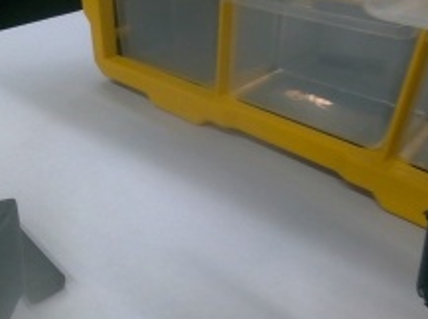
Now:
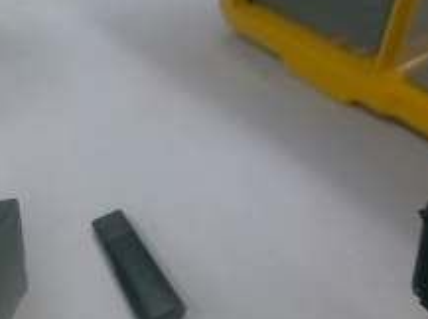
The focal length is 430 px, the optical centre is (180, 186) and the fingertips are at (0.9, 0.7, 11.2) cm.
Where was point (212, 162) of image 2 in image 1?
[91, 175]
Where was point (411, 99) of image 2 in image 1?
[244, 112]
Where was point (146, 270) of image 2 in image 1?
[34, 256]
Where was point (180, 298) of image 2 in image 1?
[63, 274]
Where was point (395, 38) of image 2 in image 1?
[225, 67]
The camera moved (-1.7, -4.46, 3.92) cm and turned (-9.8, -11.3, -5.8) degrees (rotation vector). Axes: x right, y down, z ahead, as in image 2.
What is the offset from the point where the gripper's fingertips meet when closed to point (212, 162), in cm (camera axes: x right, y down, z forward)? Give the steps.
In image 1: (91, 175)
Lens distortion: small
Corrected for the turn = (91, 175) rotated by (9.8, 11.3, 5.8) degrees = (181, 97)
Shift in y = 97 − 162 = -65 px
Pixels from centre = 97 − 186 = -89 px
Depth = (focal length × move down − pixels from centre × move ahead) ÷ shift = (430 × (-4.46) − (-89) × 3.92) ÷ (-65) = (-1917.8 − (-348.88)) ÷ (-65) = -1568.92 ÷ (-65) = 24.1 cm
Right of the camera = (x − centre x) × depth ÷ focal length = (212 − 180) × 24.1 ÷ 430 = 1.8 cm
Down from the camera = (y − centre y) × depth ÷ focal length = (162 − 186) × 24.1 ÷ 430 = -1.3 cm
From the fingertips = (right, down, depth) − fingertips = (1.8, -1.3, 24.1) − (0.9, 0.7, 11.2) = (0.9, -2.0, 12.9) cm
Between the fingers? no
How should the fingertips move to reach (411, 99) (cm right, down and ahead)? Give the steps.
In image 1: (244, 112)
Lens distortion: small
Corrected for the turn = (244, 112) rotated by (9.8, 11.3, 5.8) degrees = (352, 39)
Shift in y = 39 − 99 = -60 px
Pixels from centre = 39 − 186 = -147 px
Depth = (focal length × move down − pixels from centre × move ahead) ÷ shift = (430 × (-4.46) − (-147) × 3.92) ÷ (-60) = (-1917.8 − (-576.24)) ÷ (-60) = -1341.56 ÷ (-60) = 22.4 cm
Right of the camera = (x − centre x) × depth ÷ focal length = (411 − 180) × 22.4 ÷ 430 = 12.0 cm
Down from the camera = (y − centre y) × depth ÷ focal length = (99 − 186) × 22.4 ÷ 430 = -4.5 cm
From the fingertips = (right, down, depth) − fingertips = (12.0, -4.5, 22.4) − (0.9, 0.7, 11.2) = (11.1, -5.2, 11.2) cm
Between the fingers? no
